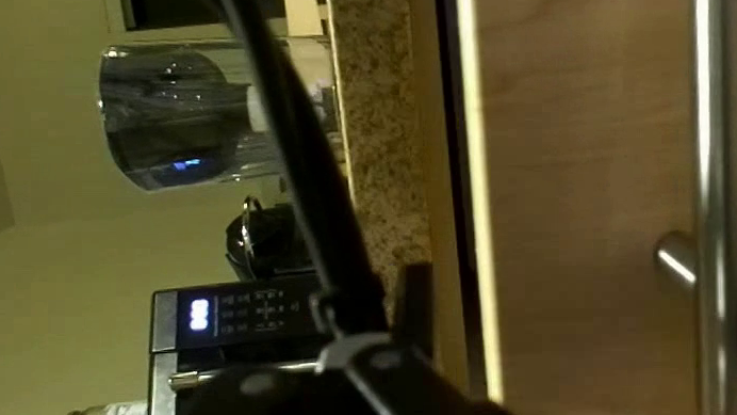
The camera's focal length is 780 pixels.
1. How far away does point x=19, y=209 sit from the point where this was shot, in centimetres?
around 487.9 cm
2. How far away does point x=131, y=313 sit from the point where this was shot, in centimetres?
around 374.5 cm
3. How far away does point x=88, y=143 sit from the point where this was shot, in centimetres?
around 480.2 cm
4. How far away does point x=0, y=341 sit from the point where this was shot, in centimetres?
around 345.3 cm
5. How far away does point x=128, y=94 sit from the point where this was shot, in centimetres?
around 80.3 cm
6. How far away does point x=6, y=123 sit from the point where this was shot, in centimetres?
around 474.4 cm
